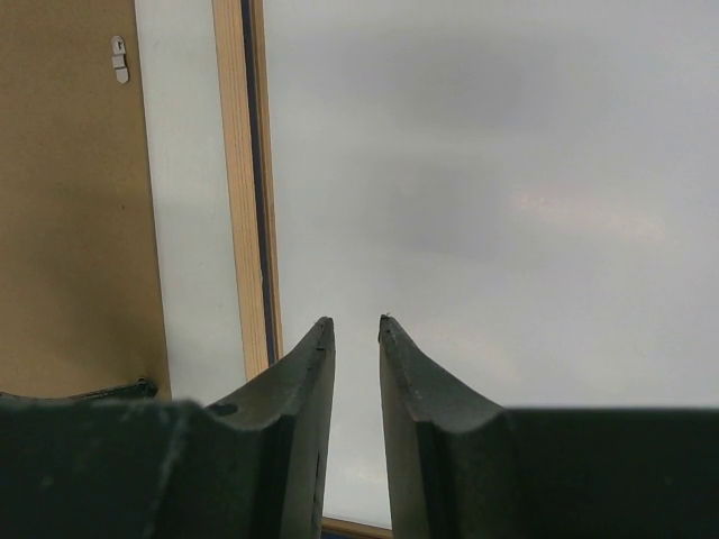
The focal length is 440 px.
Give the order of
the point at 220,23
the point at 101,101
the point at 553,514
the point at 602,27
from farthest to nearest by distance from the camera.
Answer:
the point at 101,101
the point at 220,23
the point at 602,27
the point at 553,514

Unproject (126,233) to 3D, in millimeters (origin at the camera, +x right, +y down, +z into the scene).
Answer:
(-144, -24, 273)

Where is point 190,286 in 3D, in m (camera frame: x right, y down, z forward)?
(-0.103, 0.010, 0.271)

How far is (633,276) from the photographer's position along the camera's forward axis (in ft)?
0.658

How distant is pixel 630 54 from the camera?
181mm

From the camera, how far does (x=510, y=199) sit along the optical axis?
0.677ft

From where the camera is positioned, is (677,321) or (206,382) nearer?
(677,321)

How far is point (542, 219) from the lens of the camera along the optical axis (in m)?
0.205

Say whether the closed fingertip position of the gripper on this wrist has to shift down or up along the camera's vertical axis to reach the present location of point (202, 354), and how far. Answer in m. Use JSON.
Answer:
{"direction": "down", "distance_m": 0.036}

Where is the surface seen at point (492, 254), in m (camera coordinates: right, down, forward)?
(0.066, -0.008, 0.214)

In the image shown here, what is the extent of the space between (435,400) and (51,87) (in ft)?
0.983

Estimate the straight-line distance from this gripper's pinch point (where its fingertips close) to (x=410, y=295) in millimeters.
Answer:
86

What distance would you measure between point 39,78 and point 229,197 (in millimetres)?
141

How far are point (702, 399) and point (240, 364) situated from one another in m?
0.247

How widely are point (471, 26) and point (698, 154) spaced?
112mm

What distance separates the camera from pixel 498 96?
197mm

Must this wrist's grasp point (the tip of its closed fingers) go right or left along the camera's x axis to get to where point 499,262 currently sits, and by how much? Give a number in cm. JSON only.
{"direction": "right", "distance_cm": 7.1}

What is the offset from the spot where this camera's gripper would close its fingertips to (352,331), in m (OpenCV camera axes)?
(-0.002, 0.016, 0.094)

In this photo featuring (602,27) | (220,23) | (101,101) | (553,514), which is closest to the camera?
(553,514)

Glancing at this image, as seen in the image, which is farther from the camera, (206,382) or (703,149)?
(206,382)

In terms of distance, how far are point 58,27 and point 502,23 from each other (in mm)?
244

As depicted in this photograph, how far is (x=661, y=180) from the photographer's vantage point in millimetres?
189

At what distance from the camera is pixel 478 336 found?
0.226m

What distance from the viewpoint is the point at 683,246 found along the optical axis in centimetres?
19.2

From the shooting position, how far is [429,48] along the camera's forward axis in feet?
0.658
